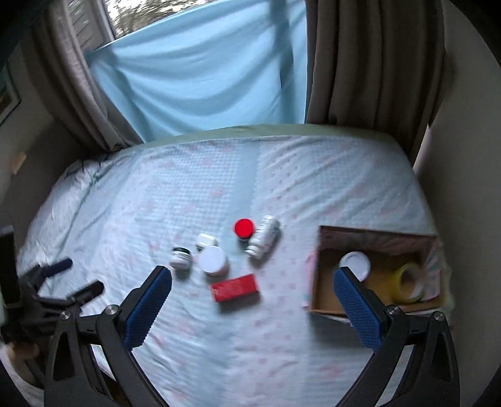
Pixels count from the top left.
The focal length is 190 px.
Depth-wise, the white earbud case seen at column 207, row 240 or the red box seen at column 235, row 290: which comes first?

The red box.

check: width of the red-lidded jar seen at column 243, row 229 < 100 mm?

Yes.

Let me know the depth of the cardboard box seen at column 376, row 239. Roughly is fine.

Approx. 352 mm.

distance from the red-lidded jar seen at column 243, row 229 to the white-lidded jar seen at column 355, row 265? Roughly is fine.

Approx. 278 mm.

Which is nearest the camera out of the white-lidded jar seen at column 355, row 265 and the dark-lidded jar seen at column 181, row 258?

The white-lidded jar.

